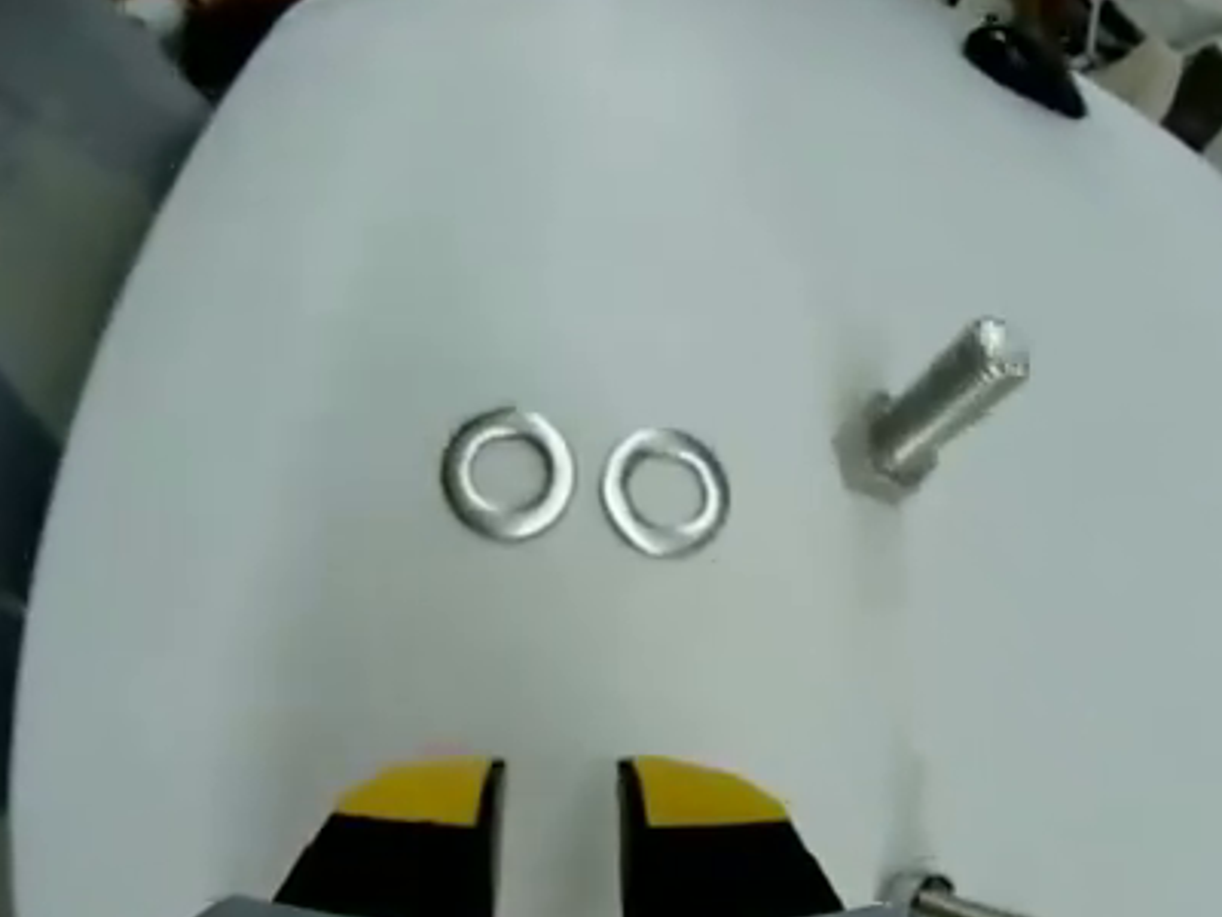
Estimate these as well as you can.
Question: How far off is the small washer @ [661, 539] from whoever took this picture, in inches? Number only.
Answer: 6.6

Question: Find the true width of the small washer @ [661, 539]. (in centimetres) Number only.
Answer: 3.5

